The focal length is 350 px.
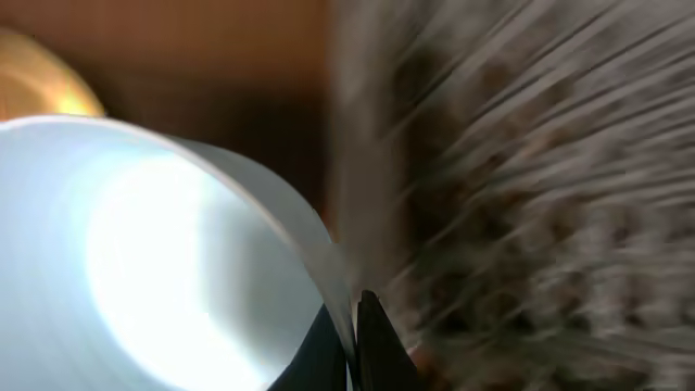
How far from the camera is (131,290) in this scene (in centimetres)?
14.4

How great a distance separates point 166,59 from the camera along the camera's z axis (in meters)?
0.247

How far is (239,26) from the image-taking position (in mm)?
264

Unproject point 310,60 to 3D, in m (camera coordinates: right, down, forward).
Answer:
(-0.026, -0.103, 0.271)

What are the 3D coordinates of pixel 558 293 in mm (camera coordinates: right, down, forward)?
(166, 77, 271)

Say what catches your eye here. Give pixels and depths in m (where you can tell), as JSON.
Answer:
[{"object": "light blue bowl", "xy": [163, 250], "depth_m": 0.142}, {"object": "grey dishwasher rack", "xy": [521, 163]}]

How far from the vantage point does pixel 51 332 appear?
13.2cm

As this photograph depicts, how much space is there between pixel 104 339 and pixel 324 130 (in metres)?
0.179

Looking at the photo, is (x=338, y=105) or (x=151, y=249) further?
(x=338, y=105)

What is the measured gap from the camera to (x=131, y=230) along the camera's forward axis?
0.139 metres

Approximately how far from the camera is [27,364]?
120 millimetres

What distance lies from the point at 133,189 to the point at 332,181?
0.140 meters

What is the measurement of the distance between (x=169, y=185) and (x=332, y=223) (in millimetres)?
129

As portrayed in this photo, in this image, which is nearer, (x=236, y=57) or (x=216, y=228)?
(x=216, y=228)

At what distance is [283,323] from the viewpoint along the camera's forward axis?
138 millimetres

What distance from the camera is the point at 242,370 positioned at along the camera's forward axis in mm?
145

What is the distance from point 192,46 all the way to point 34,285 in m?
0.188

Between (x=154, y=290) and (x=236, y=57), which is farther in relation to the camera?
(x=236, y=57)
